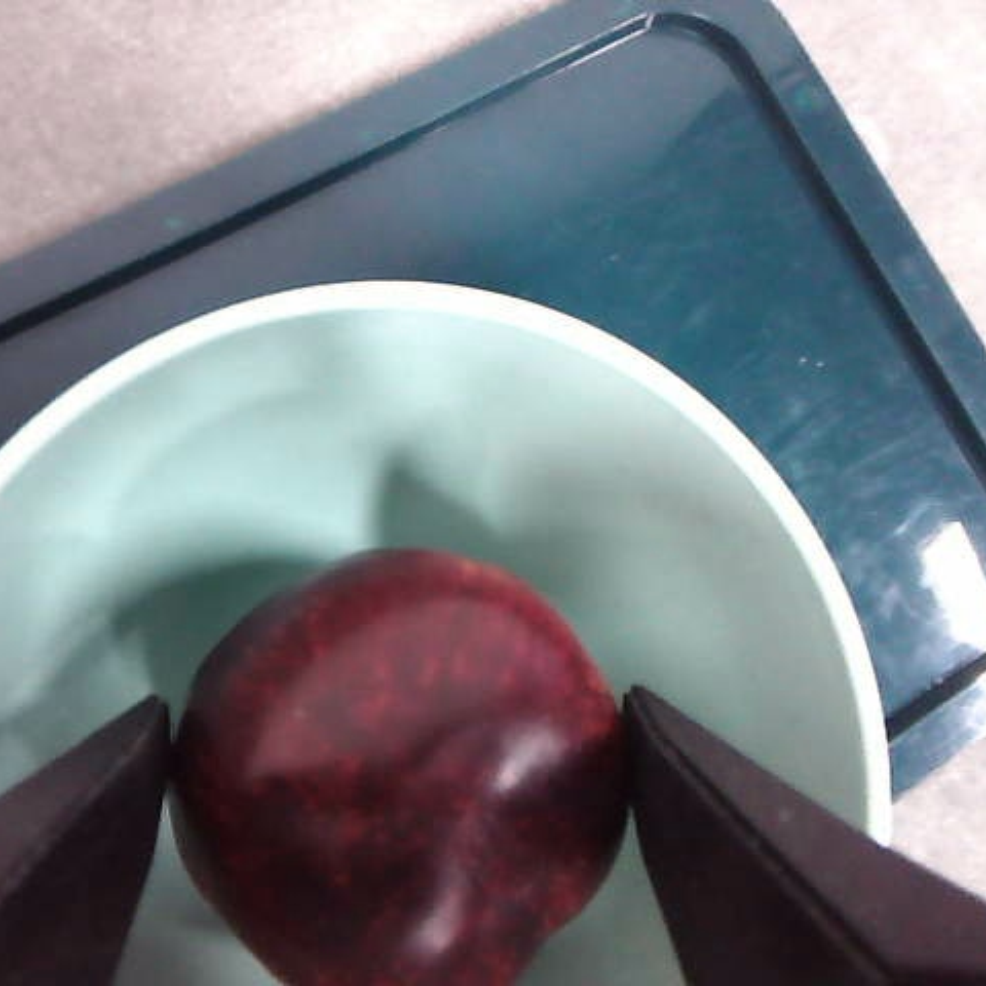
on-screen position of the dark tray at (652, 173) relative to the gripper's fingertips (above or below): above
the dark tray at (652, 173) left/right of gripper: right
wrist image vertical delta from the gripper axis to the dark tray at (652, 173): up: 0.07 m
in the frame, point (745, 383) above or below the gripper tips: above
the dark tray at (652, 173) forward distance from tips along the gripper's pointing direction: 0.09 m
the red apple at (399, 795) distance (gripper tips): 0.02 m
